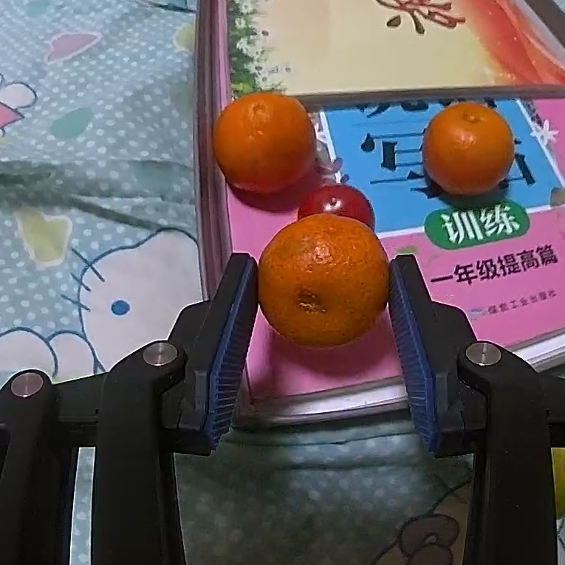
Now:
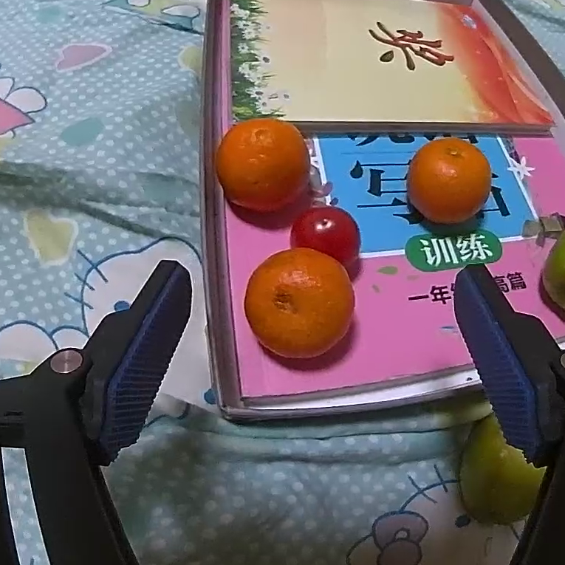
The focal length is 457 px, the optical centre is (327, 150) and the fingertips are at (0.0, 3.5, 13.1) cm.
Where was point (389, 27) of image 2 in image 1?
out of view
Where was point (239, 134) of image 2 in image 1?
[237, 110]
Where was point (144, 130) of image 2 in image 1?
[137, 116]
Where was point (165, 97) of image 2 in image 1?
[159, 80]
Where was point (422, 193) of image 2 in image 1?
[440, 163]
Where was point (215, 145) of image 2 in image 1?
[213, 125]
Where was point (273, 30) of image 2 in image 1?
[272, 3]
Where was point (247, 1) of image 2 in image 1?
out of view
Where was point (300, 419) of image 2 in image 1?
[314, 424]
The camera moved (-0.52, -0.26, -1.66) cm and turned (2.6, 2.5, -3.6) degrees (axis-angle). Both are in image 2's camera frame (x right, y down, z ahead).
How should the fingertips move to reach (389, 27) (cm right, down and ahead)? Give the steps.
Match in image 1: out of view, so can't triangulate
Estimated depth ≈ 30.6 cm
Right of the camera ≈ 4.3 cm
Down from the camera ≈ -8.5 cm
From the fingertips = (right, down, depth) − fingertips = (4.3, -8.5, 30.6) − (0.0, 3.5, 13.1) = (4.3, -12.0, 17.5) cm
Between the fingers? no
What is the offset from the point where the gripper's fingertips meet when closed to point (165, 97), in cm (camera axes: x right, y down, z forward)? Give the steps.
Match in image 1: (159, 80)
Lens distortion: small
Corrected for the turn = (159, 80) rotated by (-2.6, -2.5, 3.6) degrees = (141, 89)
Parallax in x = 141 − 165 = -24 px
Pixels from centre = 141 − 327 = -186 px
Depth = (focal length × move right − pixels from centre × move ahead) / parallax = (457 × (-0.52) − (-186) × (-1.66)) / (-24) = (-237.64 − 308.76) / (-24) = -546.4 / (-24) = 22.8 cm
Right of the camera ≈ -8.5 cm
Down from the camera ≈ -2.8 cm
From the fingertips = (right, down, depth) − fingertips = (-8.5, -2.8, 22.8) − (0.0, 3.5, 13.1) = (-8.5, -6.3, 9.7) cm
Between the fingers? no
